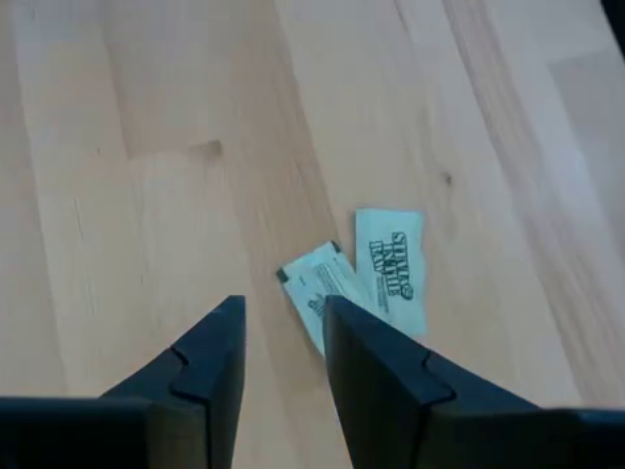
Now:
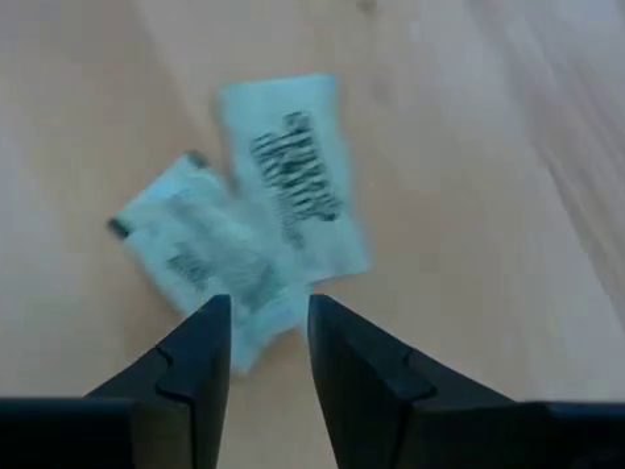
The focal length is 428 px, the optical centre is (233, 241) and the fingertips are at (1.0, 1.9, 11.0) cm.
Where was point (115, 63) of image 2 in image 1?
[297, 182]
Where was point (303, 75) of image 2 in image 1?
[406, 211]
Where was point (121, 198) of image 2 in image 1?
[286, 260]
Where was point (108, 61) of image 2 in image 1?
[294, 180]
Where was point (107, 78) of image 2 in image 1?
[291, 189]
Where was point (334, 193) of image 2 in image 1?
[412, 283]
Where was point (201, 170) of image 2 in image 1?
[337, 253]
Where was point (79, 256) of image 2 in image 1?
[255, 294]
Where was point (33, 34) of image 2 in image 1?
[256, 157]
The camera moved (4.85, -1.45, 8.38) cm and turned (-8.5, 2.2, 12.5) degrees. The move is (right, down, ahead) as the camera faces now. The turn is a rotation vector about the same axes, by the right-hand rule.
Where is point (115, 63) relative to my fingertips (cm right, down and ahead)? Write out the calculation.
Match in image 1: (297, 182)
Lens distortion: small
Without the rotation = (297, 182) rotated by (8.5, -2.2, -12.5) degrees = (261, 105)
Disparity in x = 261 - 115 = 146 px
Pixels from centre = 261 - 233 = 28 px
Depth = (focal length * move right - pixels from centre * move ahead) / disparity = (428 * 4.85 - 28 * 8.38) / 146 = (2075.8 - 234.64) / 146 = 1841.16 / 146 = 12.6 cm
Right of the camera = (x - centre x) * depth / focal length = (115 - 233) * 12.6 / 428 = -3.5 cm
Down from the camera = (y - centre y) * depth / focal length = (63 - 241) * 12.6 / 428 = -5.2 cm
Offset = (right, down, depth) - fingertips = (-3.5, -5.2, 12.6) - (1.0, 1.9, 11.0) = (-4.5, -7.1, 1.6) cm
Between the fingers? no
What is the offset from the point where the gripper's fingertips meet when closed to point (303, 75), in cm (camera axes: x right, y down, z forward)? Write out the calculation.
Match in image 1: (406, 211)
Lens distortion: small
Without the rotation = (406, 211) rotated by (8.5, -2.2, -12.5) degrees = (374, 112)
Disparity in x = 374 - 303 = 71 px
Pixels from centre = 374 - 233 = 141 px
Depth = (focal length * move right - pixels from centre * move ahead) / disparity = (428 * 4.85 - 141 * 8.38) / 71 = (2075.8 - 1181.58) / 71 = 894.22 / 71 = 12.6 cm
Right of the camera = (x - centre x) * depth / focal length = (303 - 233) * 12.6 / 428 = 2.1 cm
Down from the camera = (y - centre y) * depth / focal length = (75 - 241) * 12.6 / 428 = -4.9 cm
Offset = (right, down, depth) - fingertips = (2.1, -4.9, 12.6) - (1.0, 1.9, 11.0) = (1.1, -6.8, 1.6) cm
Between the fingers? no
